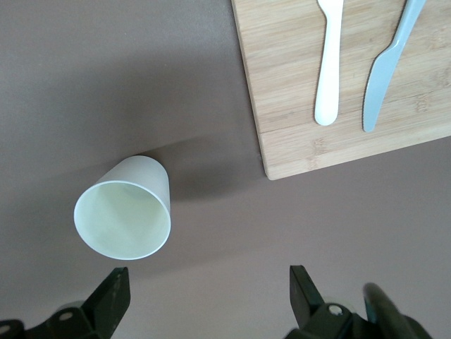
The approach-axis offset between the TCP and the wooden cutting board at <289, 70> is 0.100 metres.
Relative to my fingers, the wooden cutting board at <289, 70> is on my right.
